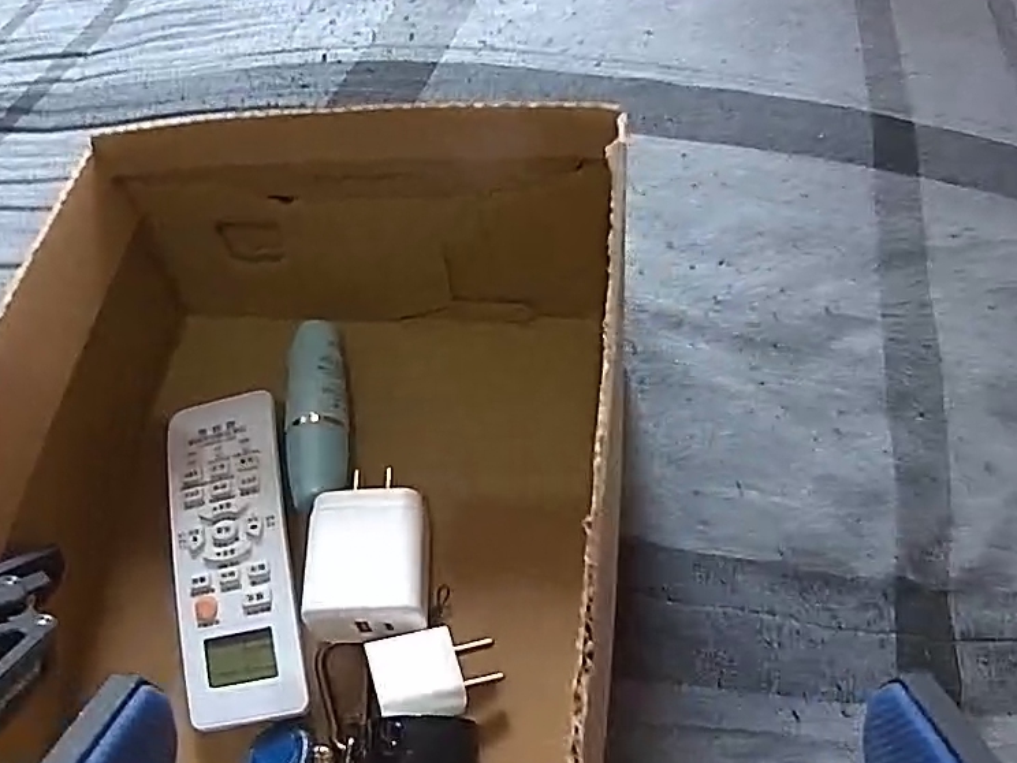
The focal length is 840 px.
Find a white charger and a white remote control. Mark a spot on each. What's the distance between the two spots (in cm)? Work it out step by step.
White charger: pixel (362, 585), depth: about 28.2 cm
White remote control: pixel (226, 473), depth: about 31.7 cm
Gap in the image plane: about 7.2 cm
Depth gap = 31.7 - 28.2 = 3.5 cm
Straight-line distance = sqrt(gap in the image plane^2 + depth gap^2) = sqrt(7.2^2 + 3.5^2) = 8.0 cm
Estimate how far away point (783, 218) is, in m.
0.41
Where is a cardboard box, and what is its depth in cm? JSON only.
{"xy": [461, 239], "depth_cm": 33.7}
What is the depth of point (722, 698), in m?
0.28
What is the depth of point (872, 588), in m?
0.30
